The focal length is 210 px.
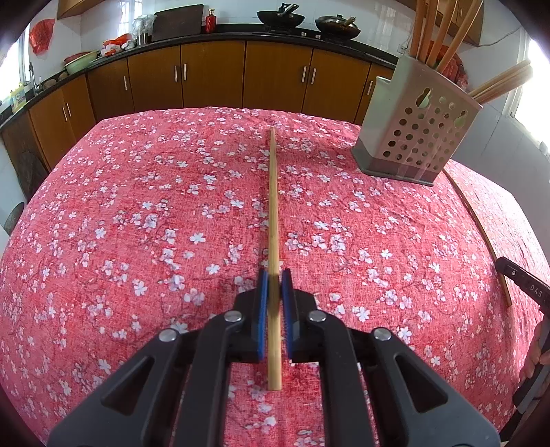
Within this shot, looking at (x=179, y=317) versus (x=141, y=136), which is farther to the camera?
(x=141, y=136)

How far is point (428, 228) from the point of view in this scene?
178 mm

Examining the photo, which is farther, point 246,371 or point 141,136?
point 141,136

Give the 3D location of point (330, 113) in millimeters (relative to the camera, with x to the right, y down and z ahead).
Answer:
(369, -725, 1218)

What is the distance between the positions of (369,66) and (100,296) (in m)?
1.488

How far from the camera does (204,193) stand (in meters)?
0.170

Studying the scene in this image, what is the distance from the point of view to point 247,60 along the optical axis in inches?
36.12

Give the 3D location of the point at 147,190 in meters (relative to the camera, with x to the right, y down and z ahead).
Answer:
(-0.115, -0.031, 0.166)

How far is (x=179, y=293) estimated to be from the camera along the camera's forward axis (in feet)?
0.378

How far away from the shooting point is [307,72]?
99.3cm

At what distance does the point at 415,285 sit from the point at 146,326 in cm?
19.2

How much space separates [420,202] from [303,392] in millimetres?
228

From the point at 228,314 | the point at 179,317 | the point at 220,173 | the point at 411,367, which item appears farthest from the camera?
the point at 220,173

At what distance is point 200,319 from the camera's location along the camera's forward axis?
0.354ft

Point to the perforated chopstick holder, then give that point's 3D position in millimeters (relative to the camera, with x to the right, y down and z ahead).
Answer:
(418, 131), at (153, -99, 170)

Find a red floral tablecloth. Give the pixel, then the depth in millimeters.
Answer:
(138, 206), 153 millimeters

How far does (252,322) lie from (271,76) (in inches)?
50.92

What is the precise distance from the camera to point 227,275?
5.03 inches

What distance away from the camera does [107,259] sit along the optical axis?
0.119 m
